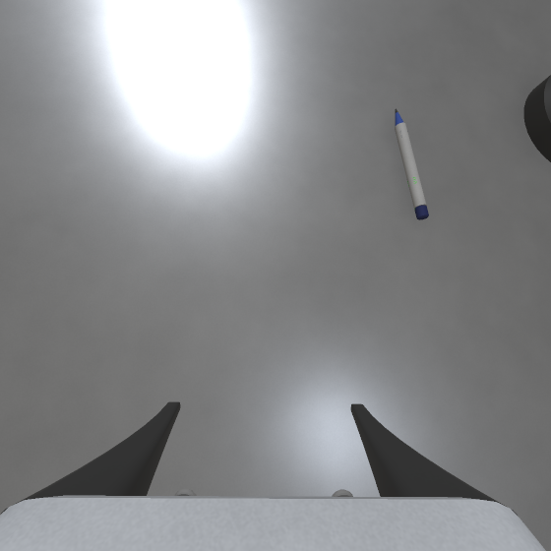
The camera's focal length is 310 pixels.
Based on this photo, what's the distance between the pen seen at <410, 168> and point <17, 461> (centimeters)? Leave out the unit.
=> 29.5
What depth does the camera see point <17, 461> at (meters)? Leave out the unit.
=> 0.160
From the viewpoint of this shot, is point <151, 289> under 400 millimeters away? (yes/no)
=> Yes
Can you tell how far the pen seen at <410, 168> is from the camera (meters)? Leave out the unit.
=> 0.220
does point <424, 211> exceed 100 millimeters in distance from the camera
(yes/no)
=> Yes
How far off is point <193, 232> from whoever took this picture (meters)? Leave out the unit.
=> 0.197
